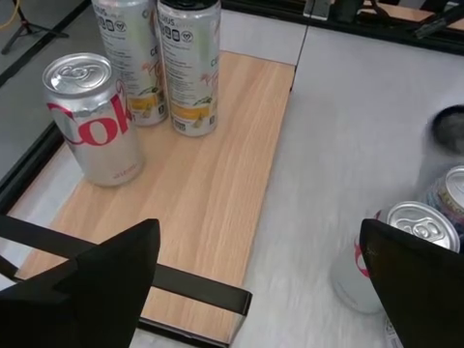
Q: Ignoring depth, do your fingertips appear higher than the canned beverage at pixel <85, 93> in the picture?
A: No.
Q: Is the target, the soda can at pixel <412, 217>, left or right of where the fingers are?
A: My answer: right.
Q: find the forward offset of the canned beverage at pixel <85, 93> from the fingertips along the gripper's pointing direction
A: Looks like 0.155 m.
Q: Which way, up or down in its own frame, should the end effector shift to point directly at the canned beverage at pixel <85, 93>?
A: Move the gripper up.
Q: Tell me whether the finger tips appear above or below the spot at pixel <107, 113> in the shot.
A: The finger tips appear below the spot at pixel <107, 113> in the shot.
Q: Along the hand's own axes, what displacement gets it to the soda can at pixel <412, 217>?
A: Go 0.135 m to the right, 0.059 m down and 0.126 m forward.
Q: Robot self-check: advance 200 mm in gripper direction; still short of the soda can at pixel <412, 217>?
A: No
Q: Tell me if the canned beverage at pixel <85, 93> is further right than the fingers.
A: No
